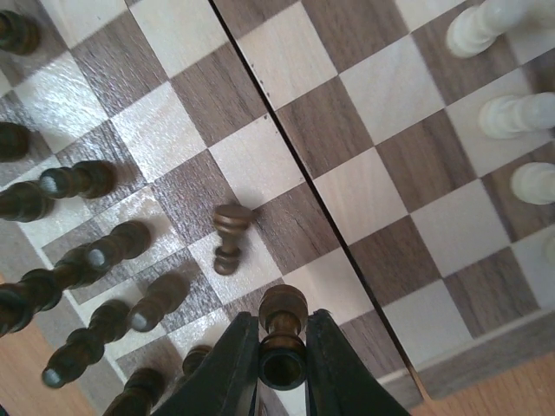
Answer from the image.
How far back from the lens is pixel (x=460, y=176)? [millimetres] 132 millimetres.
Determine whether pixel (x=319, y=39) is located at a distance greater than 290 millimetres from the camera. No.
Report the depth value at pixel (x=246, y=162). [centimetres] 13.7 centimetres.
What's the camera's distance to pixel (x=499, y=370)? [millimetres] 144 millimetres.
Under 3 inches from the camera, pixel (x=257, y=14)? No.
